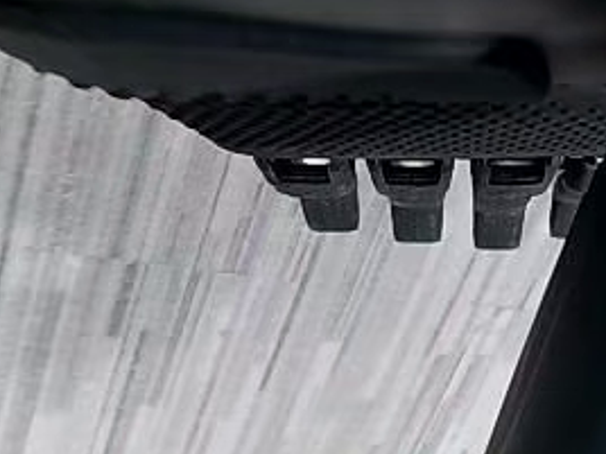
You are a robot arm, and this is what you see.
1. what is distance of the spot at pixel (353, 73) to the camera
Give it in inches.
2.5 inches
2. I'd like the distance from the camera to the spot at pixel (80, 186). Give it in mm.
696 millimetres
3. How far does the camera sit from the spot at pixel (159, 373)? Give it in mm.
859 millimetres
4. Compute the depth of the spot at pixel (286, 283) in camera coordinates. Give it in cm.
88.0 centimetres
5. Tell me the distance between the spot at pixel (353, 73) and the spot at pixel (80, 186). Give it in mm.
663 millimetres
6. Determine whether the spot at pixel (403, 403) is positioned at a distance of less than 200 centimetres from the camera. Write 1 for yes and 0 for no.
1
